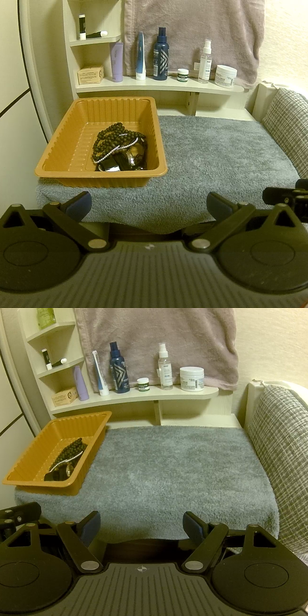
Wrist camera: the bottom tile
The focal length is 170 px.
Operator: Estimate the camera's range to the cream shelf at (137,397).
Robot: Approximately 17 inches
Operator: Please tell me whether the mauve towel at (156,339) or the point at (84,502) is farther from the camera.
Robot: The mauve towel at (156,339)
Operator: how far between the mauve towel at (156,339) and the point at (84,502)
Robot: Approximately 17 inches
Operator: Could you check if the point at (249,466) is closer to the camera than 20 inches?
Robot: Yes
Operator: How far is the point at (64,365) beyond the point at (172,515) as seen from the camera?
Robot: Approximately 4 inches
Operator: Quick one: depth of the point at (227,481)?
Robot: Approximately 12 inches
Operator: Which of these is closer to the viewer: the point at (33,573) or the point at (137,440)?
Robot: The point at (33,573)
